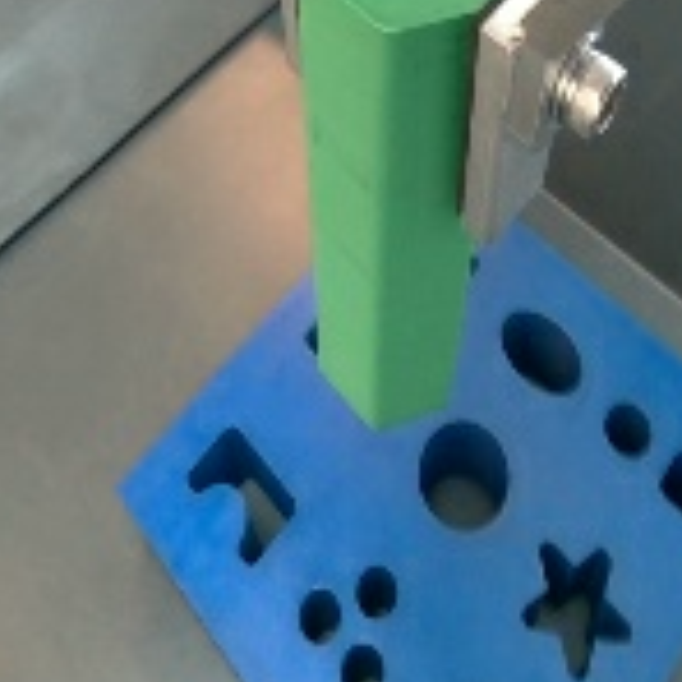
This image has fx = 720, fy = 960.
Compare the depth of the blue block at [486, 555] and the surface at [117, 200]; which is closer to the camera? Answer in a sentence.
Comparing how far the blue block at [486, 555] and the surface at [117, 200] are from the camera, the nearer is the blue block at [486, 555].
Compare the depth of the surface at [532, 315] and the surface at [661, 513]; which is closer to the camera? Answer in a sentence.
Comparing how far the surface at [532, 315] and the surface at [661, 513] are from the camera, the nearer is the surface at [661, 513].
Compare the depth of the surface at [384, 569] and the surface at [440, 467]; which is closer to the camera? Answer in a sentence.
Comparing how far the surface at [384, 569] and the surface at [440, 467] are from the camera, the nearer is the surface at [384, 569].
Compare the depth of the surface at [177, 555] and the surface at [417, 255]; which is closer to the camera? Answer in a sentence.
Comparing how far the surface at [177, 555] and the surface at [417, 255] are from the camera, the nearer is the surface at [417, 255].
